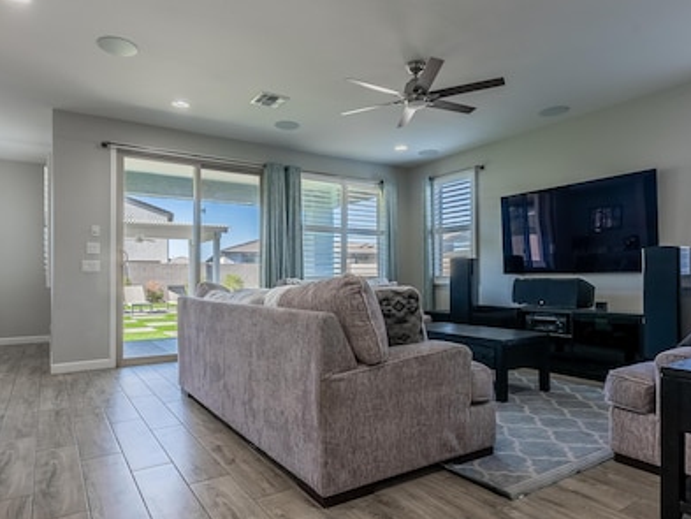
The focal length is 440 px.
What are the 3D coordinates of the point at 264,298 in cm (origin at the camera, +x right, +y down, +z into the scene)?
(-50, 24, 265)

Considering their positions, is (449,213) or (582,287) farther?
(449,213)

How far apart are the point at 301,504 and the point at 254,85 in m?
3.47

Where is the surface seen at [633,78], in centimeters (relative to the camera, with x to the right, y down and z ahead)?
(253, -158, 404)

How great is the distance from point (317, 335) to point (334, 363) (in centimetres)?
15

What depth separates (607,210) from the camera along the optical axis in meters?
4.62

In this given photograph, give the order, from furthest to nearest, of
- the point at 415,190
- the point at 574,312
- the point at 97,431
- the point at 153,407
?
1. the point at 415,190
2. the point at 574,312
3. the point at 153,407
4. the point at 97,431

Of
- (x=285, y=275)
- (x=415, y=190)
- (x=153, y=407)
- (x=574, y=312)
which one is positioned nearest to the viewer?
(x=153, y=407)

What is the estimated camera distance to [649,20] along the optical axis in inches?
123

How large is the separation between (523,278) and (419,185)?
100.0 inches

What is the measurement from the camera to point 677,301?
3760 millimetres

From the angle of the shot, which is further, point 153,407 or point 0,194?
point 0,194

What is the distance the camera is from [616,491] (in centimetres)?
201

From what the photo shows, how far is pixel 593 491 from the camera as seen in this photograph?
201 centimetres

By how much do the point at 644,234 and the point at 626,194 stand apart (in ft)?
1.43

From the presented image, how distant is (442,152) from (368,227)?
154cm

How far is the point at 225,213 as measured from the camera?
18.5 feet

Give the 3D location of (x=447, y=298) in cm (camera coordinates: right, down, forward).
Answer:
(149, 59, 655)

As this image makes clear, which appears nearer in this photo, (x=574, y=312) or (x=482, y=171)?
(x=574, y=312)

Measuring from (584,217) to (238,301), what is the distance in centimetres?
386

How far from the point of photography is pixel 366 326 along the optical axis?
1947 mm

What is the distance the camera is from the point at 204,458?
232 centimetres

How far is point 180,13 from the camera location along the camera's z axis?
292cm
